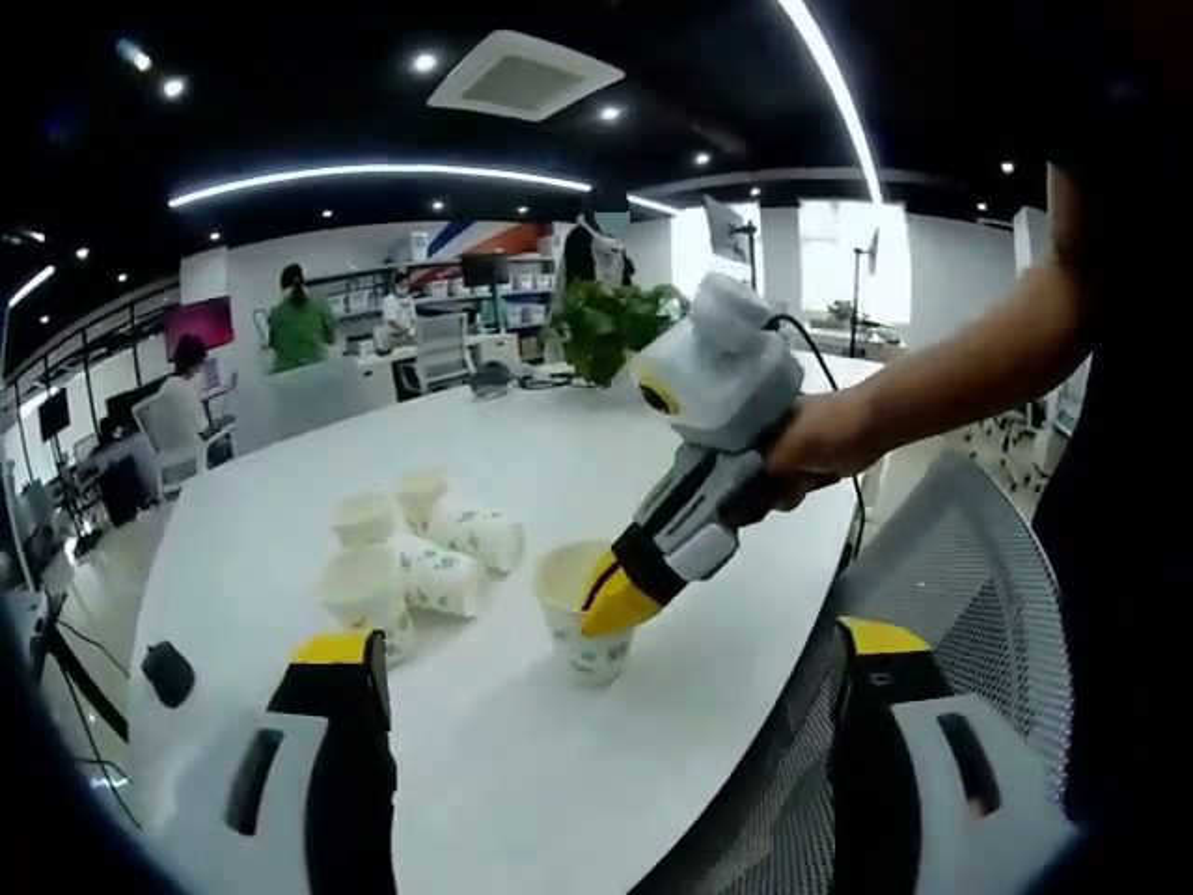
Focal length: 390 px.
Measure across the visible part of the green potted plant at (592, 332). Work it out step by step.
Real span: about 24.7 cm
Edge pixels: (565, 359), (639, 288)
Span in the image = sqrt((639 - 565)^2 + (359 - 288)^2) = 103 px
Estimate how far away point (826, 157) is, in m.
3.273
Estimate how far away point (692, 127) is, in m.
3.098
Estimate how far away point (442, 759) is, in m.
0.182
